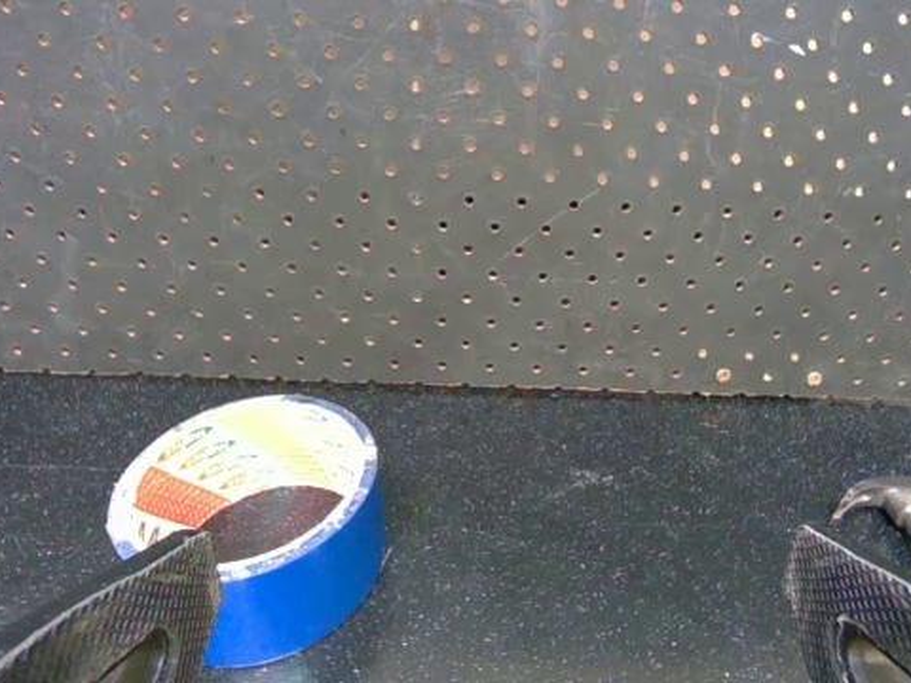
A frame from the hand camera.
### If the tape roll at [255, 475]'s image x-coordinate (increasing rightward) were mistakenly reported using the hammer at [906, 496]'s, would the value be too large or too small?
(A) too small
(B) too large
(B)

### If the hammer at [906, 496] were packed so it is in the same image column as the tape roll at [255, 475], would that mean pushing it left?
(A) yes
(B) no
(A)

